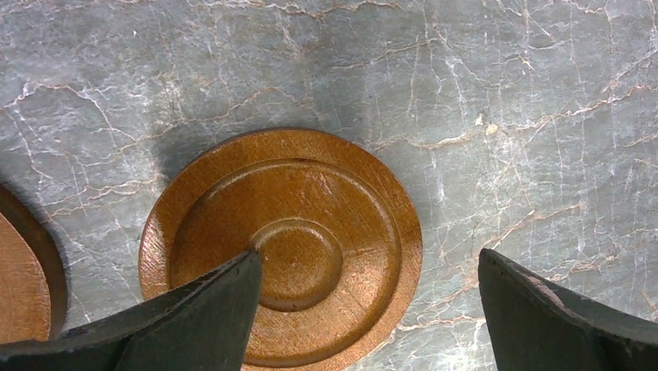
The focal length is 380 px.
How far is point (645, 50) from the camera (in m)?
0.178
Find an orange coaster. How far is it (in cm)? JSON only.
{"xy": [287, 193], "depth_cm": 14.5}
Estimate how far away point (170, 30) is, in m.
0.124
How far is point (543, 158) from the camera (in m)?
0.180
